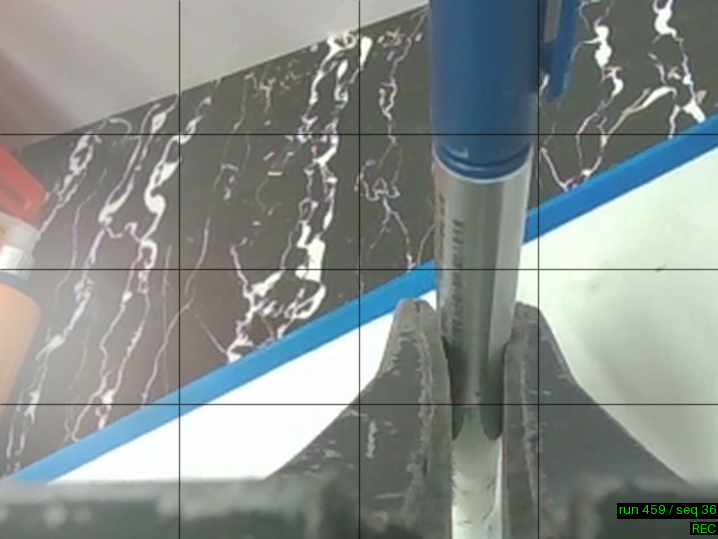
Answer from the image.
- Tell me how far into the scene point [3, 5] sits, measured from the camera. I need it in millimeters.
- Seen from the camera, point [3, 5] lies at a depth of 618 mm.
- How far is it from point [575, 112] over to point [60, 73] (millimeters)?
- Between point [575, 112] and point [60, 73], the distance is 408 mm.
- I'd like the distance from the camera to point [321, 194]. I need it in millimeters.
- The distance between the lens and point [321, 194] is 507 mm.
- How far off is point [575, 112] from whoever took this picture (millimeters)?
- Relative to the camera, point [575, 112] sits at a depth of 427 mm.
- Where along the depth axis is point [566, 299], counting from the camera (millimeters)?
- The depth of point [566, 299] is 194 mm.
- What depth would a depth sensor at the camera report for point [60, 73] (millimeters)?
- The distance between the lens and point [60, 73] is 671 mm.
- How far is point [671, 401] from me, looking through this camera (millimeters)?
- The distance between the lens and point [671, 401] is 186 mm.
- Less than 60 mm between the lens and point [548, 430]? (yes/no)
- No.
